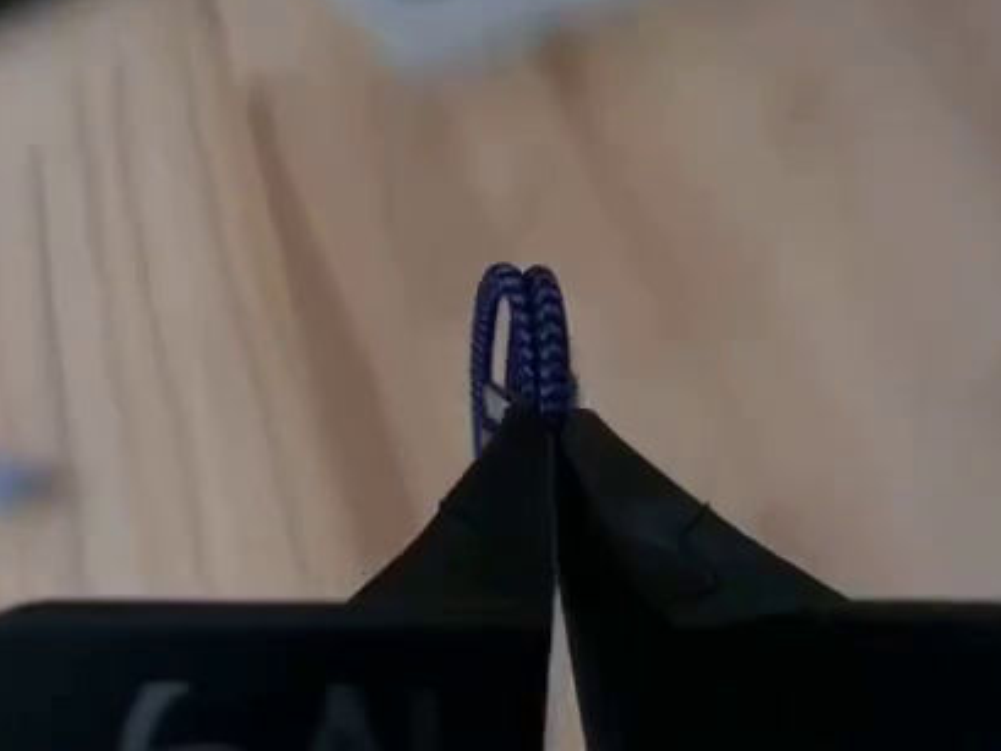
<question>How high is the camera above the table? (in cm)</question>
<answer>28.9</answer>
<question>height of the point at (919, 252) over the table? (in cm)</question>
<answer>0.0</answer>
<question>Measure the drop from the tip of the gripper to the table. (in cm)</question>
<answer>18.0</answer>
